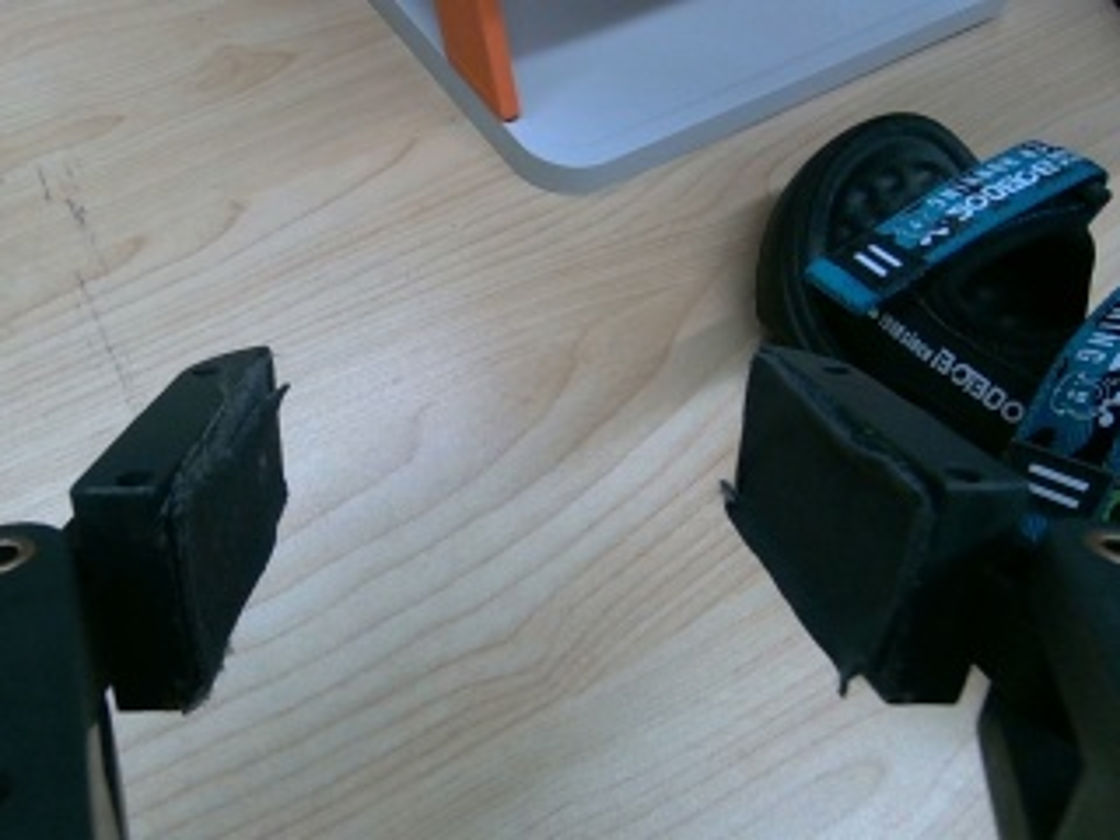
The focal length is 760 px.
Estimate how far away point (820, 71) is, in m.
0.278
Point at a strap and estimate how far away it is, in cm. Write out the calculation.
Pixel: (1020, 180)
Opposite edges: (826, 293), (1070, 155)
Span in the image = √((1070 − 826)² + (293 − 155)²) = 280 px
Real span ≈ 7.0 cm
Depth = focal length × real span / span in the image = 760 × 7.0 / 280 = 19.0 cm
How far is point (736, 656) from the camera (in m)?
0.185
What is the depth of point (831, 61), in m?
0.281
